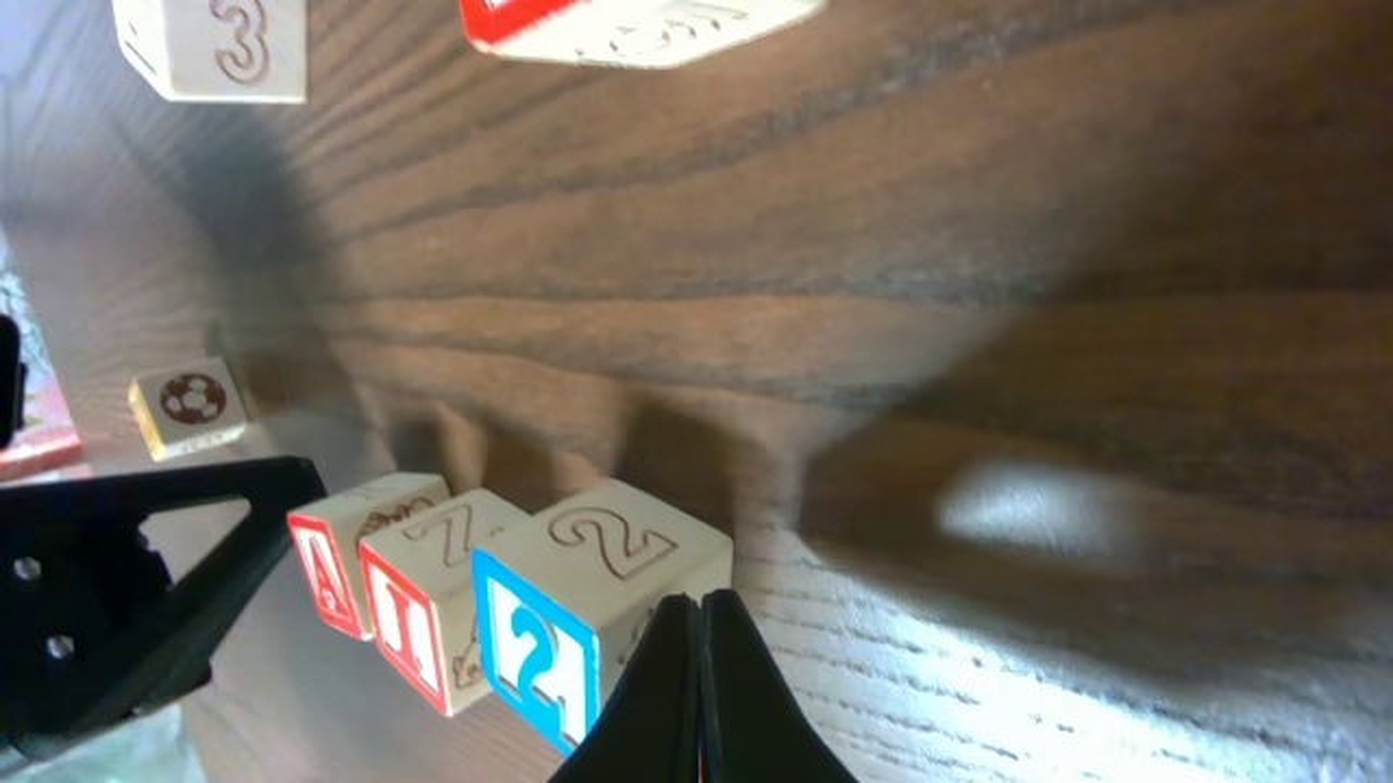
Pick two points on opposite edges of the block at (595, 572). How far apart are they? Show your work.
True span ≈ 4.1 cm
Edges: (490, 684), (661, 503)
Span in pixels = √((661 − 490)² + (684 − 503)²) = 249 px
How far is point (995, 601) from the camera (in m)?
0.087
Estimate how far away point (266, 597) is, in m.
0.346
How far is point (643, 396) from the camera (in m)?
0.120
